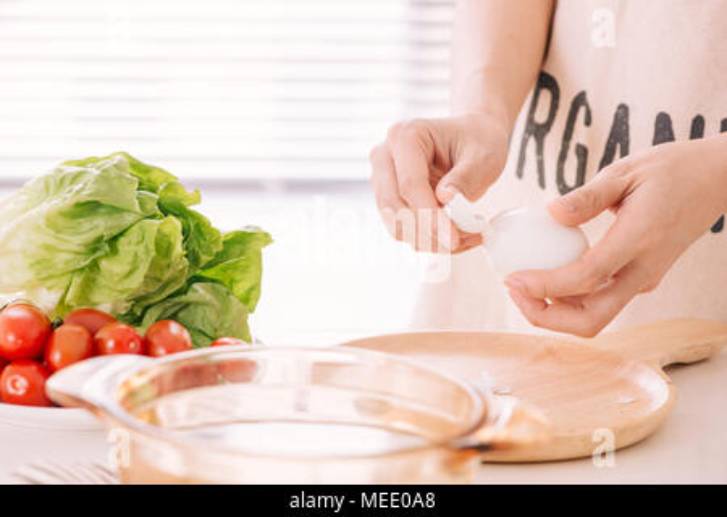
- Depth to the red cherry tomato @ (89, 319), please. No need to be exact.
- approximately 29 inches
